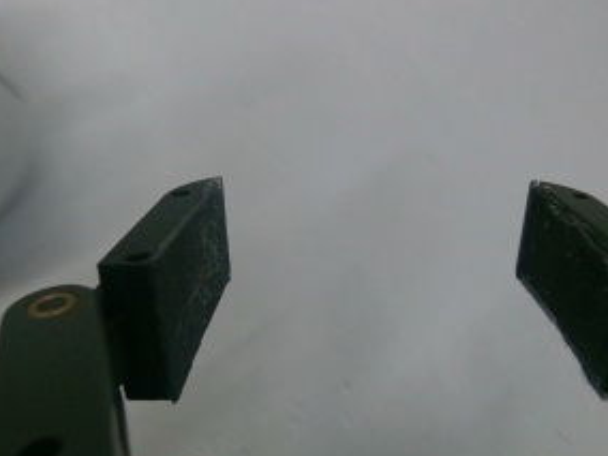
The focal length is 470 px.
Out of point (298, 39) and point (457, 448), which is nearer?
point (457, 448)

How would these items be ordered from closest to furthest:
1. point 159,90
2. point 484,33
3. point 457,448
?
point 457,448
point 159,90
point 484,33

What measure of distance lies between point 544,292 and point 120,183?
14.4 cm

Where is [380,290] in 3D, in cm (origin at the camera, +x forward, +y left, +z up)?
(16.1, -2.7, -2.2)

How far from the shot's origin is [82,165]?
175mm

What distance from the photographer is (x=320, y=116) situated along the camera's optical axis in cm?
19.1

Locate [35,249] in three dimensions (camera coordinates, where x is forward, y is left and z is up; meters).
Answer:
(0.161, 0.089, -0.007)

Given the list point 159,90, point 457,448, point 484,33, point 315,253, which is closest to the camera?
point 457,448

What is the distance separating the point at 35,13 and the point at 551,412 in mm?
254

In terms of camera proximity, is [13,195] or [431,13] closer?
[13,195]

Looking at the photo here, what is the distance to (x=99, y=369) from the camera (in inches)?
2.48

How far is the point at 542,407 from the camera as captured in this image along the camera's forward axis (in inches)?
5.80

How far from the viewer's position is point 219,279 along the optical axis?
0.106m

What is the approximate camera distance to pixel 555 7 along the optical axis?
22.5 centimetres

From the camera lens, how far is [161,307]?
3.08 inches

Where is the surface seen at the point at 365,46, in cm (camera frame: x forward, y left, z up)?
(20.8, -2.8, 8.3)

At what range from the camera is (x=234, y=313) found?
15.5 cm

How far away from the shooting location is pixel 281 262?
0.537ft

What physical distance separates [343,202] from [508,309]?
0.234ft

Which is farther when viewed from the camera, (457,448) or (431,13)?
(431,13)

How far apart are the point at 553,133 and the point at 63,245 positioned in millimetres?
198

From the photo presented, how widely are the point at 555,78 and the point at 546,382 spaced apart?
139 mm

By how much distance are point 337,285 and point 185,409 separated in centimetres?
6.1
